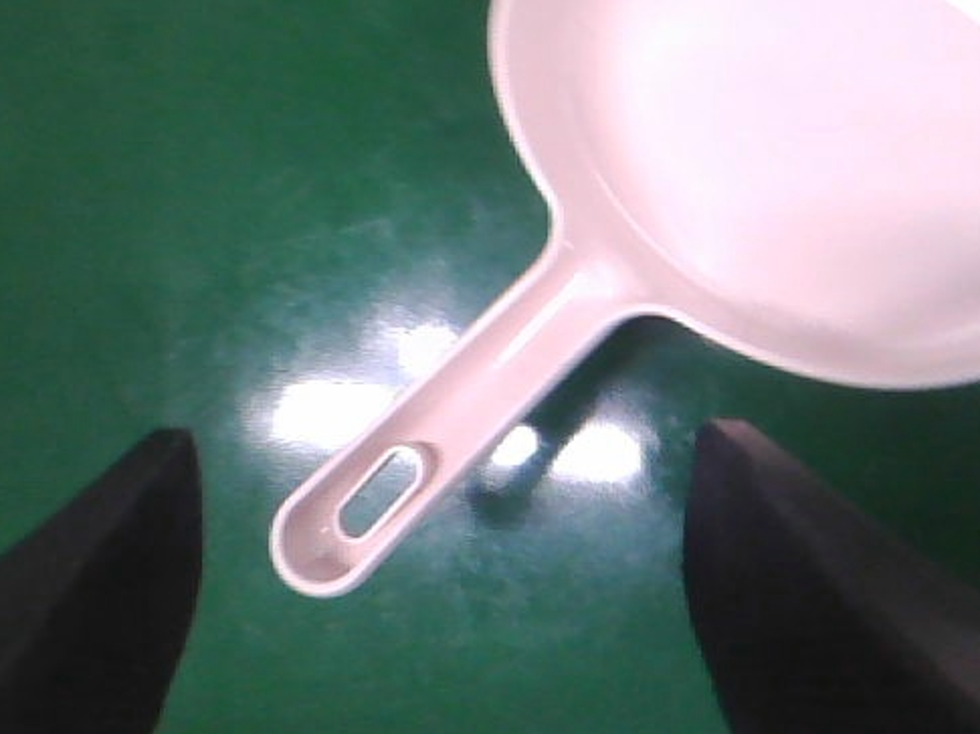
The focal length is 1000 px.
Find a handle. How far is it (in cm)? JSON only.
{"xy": [568, 298], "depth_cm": 28.5}
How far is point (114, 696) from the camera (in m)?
0.087
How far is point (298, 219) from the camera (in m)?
0.402
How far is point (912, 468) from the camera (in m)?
0.321
